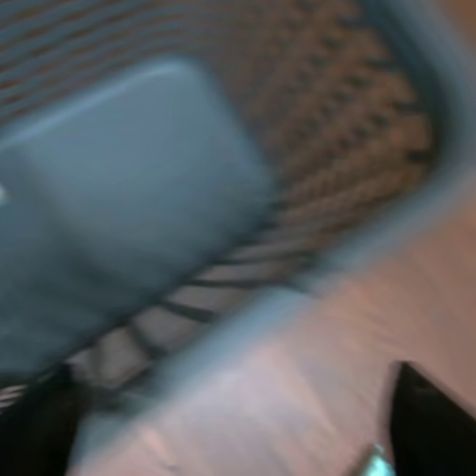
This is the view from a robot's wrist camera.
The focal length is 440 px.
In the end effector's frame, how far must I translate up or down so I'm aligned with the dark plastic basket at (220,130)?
Move the gripper 0.045 m down.
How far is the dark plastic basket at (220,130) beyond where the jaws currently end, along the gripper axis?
I'd say 0.430 m.
